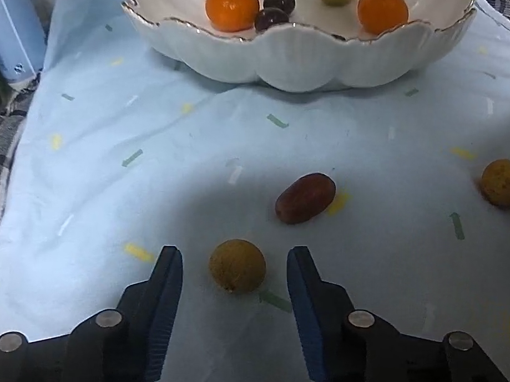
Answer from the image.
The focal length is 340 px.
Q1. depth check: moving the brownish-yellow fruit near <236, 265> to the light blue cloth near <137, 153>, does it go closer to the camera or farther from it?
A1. Farther

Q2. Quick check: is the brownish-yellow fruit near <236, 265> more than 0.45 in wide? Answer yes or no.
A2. Yes

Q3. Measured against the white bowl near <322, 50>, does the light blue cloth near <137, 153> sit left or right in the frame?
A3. Left

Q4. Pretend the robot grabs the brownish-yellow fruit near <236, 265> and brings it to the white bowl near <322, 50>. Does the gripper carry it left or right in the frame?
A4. Right

